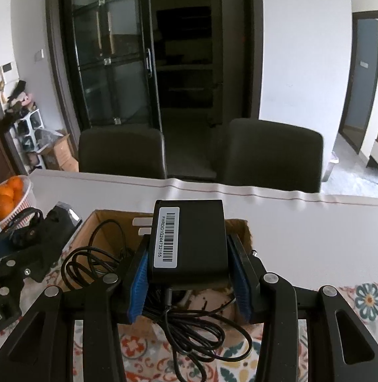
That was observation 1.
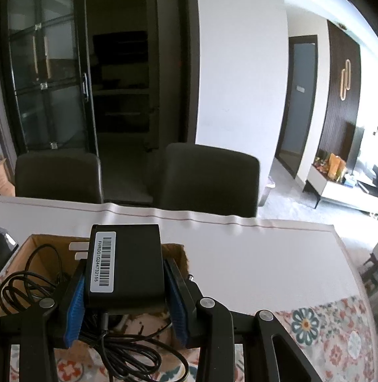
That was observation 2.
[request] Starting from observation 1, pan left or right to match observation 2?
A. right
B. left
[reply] A
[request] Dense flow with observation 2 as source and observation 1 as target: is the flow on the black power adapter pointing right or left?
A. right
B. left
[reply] A
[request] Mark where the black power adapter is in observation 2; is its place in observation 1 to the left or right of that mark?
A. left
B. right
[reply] B
